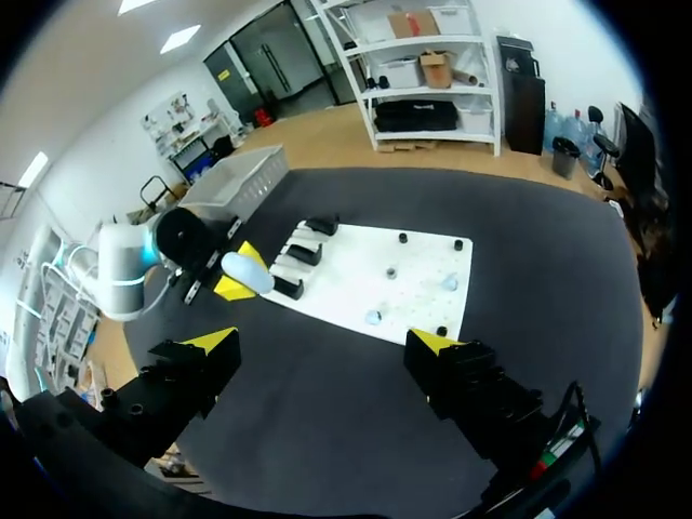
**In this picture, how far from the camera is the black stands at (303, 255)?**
Approx. 34.1 centimeters.

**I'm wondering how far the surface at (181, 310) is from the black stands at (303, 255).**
Approx. 31.9 centimeters.

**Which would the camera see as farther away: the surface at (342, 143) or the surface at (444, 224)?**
The surface at (342, 143).

